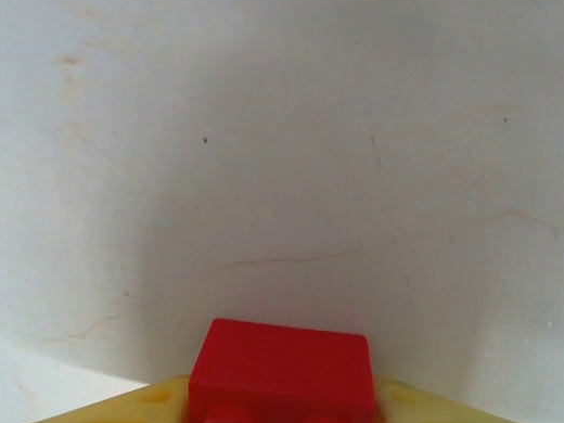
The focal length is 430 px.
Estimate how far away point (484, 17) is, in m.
0.062
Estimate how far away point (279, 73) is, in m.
0.068
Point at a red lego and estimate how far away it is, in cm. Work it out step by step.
Location: (282, 400)
Edges: (189, 412), (373, 412)
Size in the image = 373 - 189 = 184 px
Actual size ~ 3.2 cm
Depth = focal length * actual size / size in the image = 430 * 3.2 / 184 = 7.5 cm
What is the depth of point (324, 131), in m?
0.071
